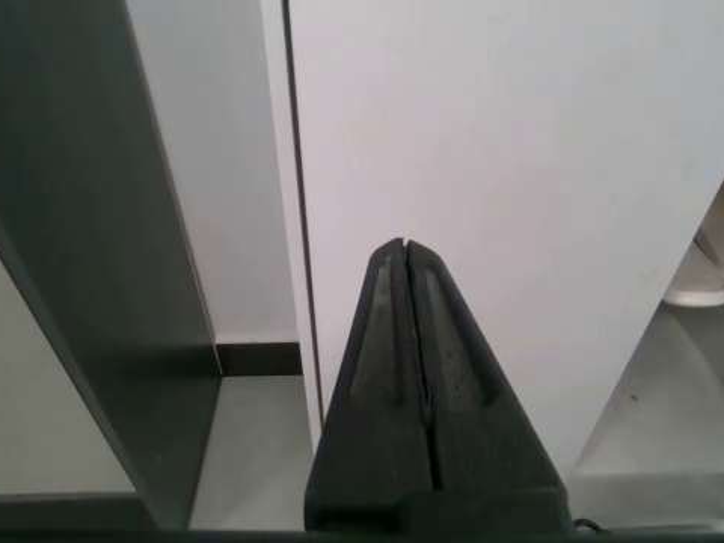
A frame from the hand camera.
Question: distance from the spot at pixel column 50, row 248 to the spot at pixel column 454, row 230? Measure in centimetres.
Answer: 25.8

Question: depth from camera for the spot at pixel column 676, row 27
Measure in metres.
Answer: 0.210

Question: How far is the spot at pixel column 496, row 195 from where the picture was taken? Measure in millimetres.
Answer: 259

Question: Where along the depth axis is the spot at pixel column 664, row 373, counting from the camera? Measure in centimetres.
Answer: 54.6

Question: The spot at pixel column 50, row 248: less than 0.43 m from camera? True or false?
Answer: true

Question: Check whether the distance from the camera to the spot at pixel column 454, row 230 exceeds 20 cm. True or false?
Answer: true

